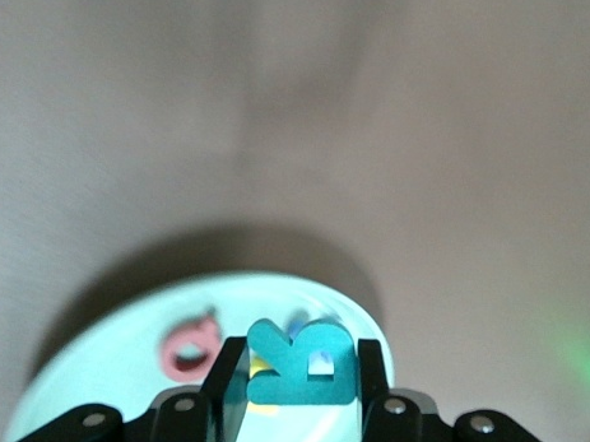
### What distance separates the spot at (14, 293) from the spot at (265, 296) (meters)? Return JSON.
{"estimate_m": 0.114}

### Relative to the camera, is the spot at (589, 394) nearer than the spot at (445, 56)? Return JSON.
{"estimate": false}

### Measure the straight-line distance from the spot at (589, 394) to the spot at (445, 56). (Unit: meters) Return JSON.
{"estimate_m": 0.367}

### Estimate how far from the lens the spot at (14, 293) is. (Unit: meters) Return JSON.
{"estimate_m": 0.229}

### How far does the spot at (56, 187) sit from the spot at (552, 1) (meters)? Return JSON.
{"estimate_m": 0.256}

